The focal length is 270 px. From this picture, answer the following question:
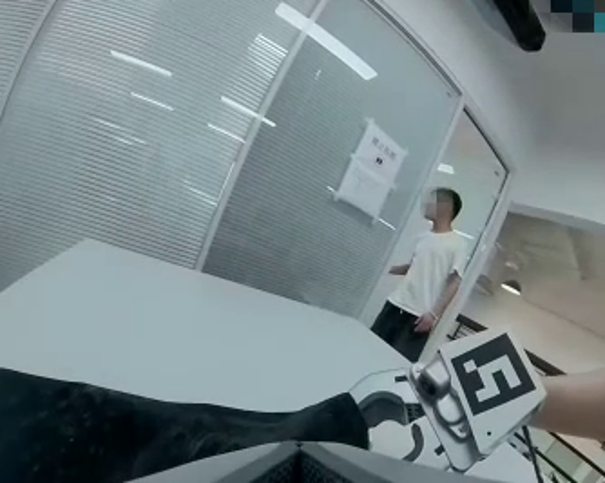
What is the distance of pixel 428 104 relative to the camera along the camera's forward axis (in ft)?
5.360

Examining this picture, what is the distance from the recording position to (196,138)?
117.1cm

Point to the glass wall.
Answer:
(332, 154)

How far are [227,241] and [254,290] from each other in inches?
20.26

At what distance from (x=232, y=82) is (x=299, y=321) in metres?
1.089

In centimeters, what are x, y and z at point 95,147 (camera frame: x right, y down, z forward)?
(-84.4, -43.2, 99.6)

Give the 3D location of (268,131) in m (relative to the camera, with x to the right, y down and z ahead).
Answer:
(-0.154, -0.522, 1.292)

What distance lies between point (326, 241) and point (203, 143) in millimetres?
786

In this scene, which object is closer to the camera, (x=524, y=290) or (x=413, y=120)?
(x=413, y=120)

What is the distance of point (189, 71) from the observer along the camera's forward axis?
110.4cm

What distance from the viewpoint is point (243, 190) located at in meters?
1.293

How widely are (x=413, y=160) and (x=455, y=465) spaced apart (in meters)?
1.752

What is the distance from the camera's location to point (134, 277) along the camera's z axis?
0.540 meters

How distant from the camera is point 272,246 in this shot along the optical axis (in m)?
1.398

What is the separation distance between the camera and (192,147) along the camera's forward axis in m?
1.170

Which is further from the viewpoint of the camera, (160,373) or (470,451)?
(160,373)

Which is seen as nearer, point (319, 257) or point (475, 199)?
point (319, 257)

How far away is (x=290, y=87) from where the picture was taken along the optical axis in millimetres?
1294
